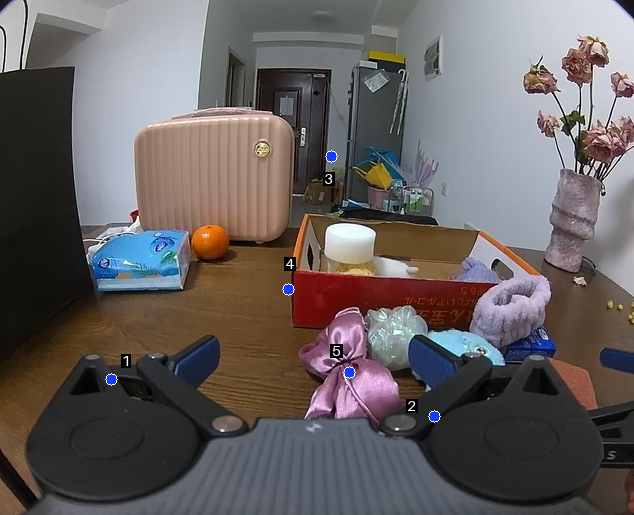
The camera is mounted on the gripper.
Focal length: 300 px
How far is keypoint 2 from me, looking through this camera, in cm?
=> 6.2 cm
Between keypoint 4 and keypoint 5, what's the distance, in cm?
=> 20.9 cm
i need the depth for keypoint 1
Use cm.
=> 7.0 cm
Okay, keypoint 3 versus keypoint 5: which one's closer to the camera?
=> Keypoint 5
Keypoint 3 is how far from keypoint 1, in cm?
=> 475.0 cm
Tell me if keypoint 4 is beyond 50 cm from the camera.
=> No
